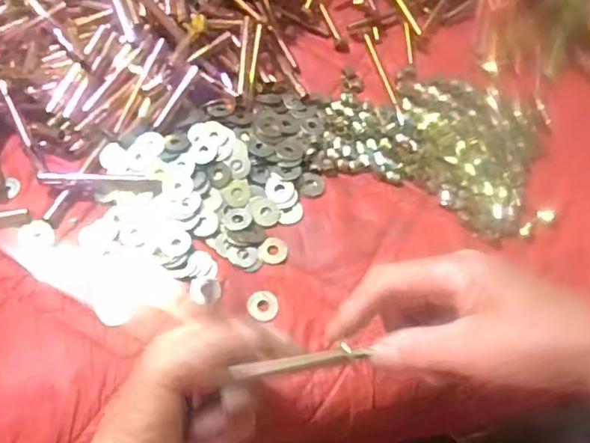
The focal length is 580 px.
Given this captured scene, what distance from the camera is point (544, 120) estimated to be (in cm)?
51.5

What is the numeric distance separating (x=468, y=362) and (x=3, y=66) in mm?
406

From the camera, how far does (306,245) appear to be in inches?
17.15

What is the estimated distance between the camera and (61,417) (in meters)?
0.35

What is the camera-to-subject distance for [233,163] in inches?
17.78

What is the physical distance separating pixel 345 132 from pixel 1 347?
1.003 feet

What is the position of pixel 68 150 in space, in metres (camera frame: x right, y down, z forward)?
(-0.182, -0.057, 0.458)

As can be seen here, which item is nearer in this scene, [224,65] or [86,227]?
[86,227]

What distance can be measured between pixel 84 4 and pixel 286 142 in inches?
8.85

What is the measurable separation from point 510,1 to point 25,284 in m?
0.49

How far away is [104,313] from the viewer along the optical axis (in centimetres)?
39.7

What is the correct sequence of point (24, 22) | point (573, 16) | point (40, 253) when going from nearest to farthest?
point (40, 253), point (24, 22), point (573, 16)

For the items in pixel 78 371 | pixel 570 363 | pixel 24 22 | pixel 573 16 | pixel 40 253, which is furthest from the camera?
pixel 573 16

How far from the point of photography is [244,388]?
30.6 cm

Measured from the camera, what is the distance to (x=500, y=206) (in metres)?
0.46

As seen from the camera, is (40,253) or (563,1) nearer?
(40,253)

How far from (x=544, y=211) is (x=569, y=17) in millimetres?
211

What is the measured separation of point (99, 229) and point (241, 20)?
0.721 feet

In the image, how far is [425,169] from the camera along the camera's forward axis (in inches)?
18.79

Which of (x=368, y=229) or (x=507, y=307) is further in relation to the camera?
(x=368, y=229)

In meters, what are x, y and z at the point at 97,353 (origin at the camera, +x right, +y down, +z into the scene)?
(-0.132, 0.088, 0.380)

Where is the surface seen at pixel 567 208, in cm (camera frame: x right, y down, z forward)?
(21.6, -1.0, 46.9)

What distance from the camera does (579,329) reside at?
0.915 feet
